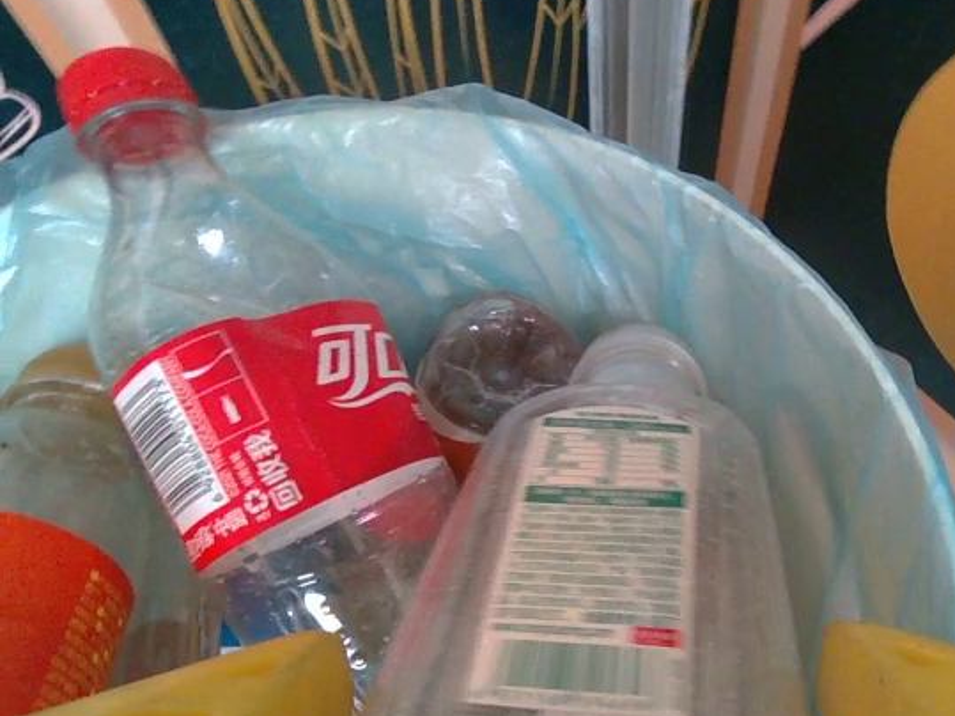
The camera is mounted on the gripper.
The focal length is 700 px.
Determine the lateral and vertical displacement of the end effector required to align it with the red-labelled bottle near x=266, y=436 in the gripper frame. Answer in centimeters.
left by 6.2 and up by 0.5

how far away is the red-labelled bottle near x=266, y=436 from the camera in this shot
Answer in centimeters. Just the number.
14.0

